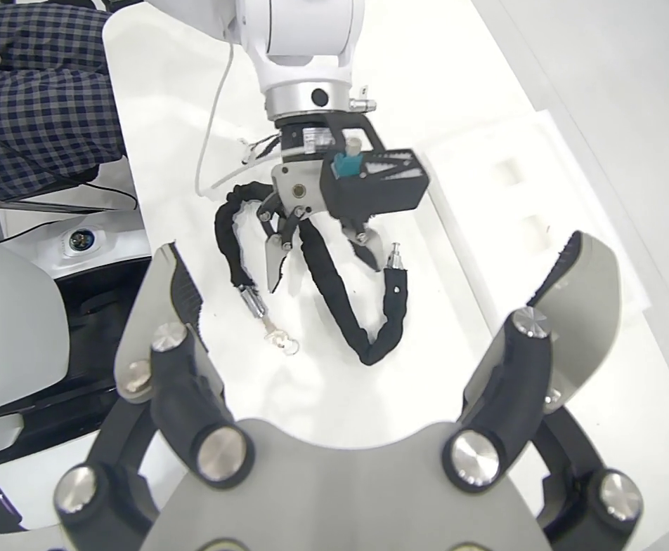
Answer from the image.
If you measured straight from pixel (390, 139) to pixel (194, 247) with a ruler, what would you get (millimeters)? -> 307mm
In this image, which is closer: pixel (6, 220) or pixel (274, 364)? -> pixel (274, 364)
Next, the distance between pixel (620, 432) and pixel (274, 364). (in millimeters) -> 460mm
What is the depth value of pixel (390, 139) (millimeters)? -> 460mm
